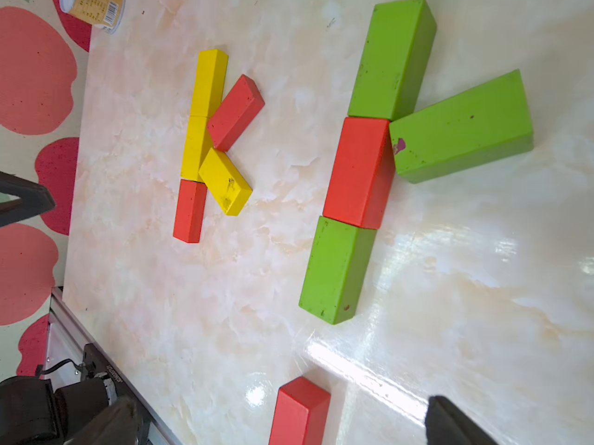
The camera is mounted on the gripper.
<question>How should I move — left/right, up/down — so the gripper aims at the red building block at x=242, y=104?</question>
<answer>Needs 34 millimetres left and 64 millimetres up to point at the red building block at x=242, y=104.</answer>
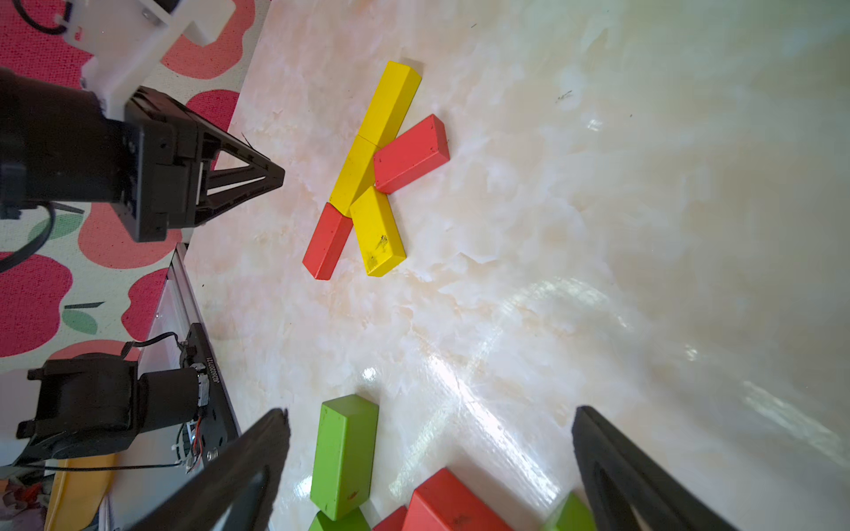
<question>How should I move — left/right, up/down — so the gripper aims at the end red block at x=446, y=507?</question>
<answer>Needs 10 millimetres right and 91 millimetres down to point at the end red block at x=446, y=507.</answer>
